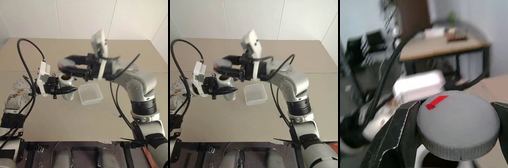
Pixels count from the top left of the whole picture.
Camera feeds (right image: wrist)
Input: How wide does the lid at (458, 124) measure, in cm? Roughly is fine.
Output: 4
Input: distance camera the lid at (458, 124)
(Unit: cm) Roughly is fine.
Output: 9
